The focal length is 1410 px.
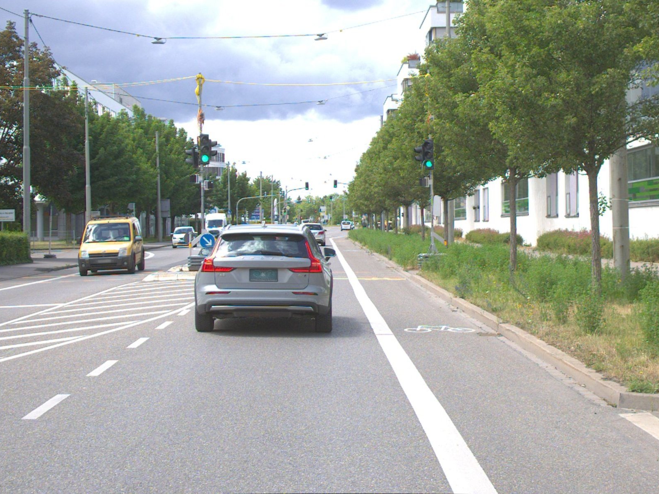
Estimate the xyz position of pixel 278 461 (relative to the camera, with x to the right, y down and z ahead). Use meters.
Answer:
(-0.33, 1.35, 8.95)

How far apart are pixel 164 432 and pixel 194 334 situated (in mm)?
8594

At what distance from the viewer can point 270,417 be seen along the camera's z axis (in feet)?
36.1

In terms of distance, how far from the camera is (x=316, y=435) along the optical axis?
398 inches

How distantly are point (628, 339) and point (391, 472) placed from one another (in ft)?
25.0

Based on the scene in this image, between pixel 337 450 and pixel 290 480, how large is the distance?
3.58 feet

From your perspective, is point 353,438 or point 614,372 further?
point 614,372

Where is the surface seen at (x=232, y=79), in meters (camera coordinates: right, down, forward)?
(-2.98, -5.09, 43.22)

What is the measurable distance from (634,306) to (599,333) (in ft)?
14.5

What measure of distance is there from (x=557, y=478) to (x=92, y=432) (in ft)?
11.4

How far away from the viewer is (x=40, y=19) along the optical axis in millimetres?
57247

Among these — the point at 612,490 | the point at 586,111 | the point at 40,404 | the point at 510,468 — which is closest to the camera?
the point at 612,490

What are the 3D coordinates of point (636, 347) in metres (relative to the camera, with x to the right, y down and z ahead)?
(3.09, 1.01, 14.17)

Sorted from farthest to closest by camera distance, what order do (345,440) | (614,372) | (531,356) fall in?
(531,356) > (614,372) > (345,440)

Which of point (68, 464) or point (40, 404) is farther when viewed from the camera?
point (40, 404)

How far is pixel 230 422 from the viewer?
10823 mm

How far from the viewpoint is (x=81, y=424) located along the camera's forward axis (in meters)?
10.6

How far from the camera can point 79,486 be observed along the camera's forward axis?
8.09 metres

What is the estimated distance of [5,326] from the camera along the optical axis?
2061 cm

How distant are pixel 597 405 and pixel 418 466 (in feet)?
10.5

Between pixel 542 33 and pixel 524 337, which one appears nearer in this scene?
pixel 524 337

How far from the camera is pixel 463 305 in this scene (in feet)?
83.2

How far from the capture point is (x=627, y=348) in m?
13.7
